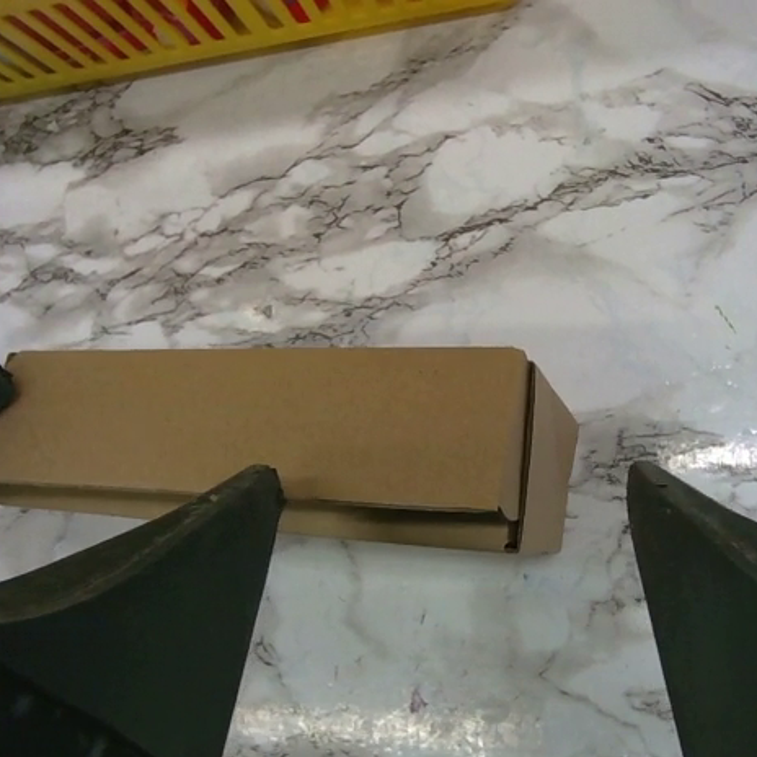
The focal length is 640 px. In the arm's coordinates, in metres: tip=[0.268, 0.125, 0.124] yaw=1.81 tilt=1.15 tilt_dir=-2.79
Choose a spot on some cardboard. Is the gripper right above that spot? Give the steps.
Cardboard: at (433, 447)
Spot straight below the gripper: (453, 481)
Offset right in the picture: about -0.006 m
Offset up in the picture: about 0.009 m
Picture right, in the arm's axes = (cos(yaw), sin(yaw)) = (cos(1.81), sin(1.81)) = (-0.237, 0.972)
Picture up, in the arm's axes = (-sin(yaw), cos(yaw)) = (-0.972, -0.237)
Move = offset right * picture right + offset up * picture up = -0.006 * (-0.237, 0.972) + 0.009 * (-0.972, -0.237) = (-0.007, -0.008) m
Target = tip + move = (0.268, 0.125) + (-0.007, -0.008) = (0.261, 0.117) m
Length of the move = sqrt((-0.007)^2 + (-0.008)^2) = 0.011 m
Lined up (within 0.02 m)? 0.011 < 0.02, so yes
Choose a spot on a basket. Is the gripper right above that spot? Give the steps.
Basket: at (12, 48)
Spot straight below the gripper: (453, 481)
Offset right in the picture: about -0.249 m
Offset up in the picture: about 0.238 m
Picture right, in the arm's axes = (cos(yaw), sin(yaw)) = (cos(1.81), sin(1.81)) = (-0.237, 0.972)
Picture up, in the arm's axes = (-sin(yaw), cos(yaw)) = (-0.972, -0.237)
Move = offset right * picture right + offset up * picture up = -0.249 * (-0.237, 0.972) + 0.238 * (-0.972, -0.237) = (-0.172, -0.298) m
Target = tip + move = (0.268, 0.125) + (-0.172, -0.298) = (0.096, -0.173) m
Length of the move = sqrt((-0.172)^2 + (-0.298)^2) = 0.344 m
Lined up (within 0.02 m)? 0.344 >= 0.02, so no
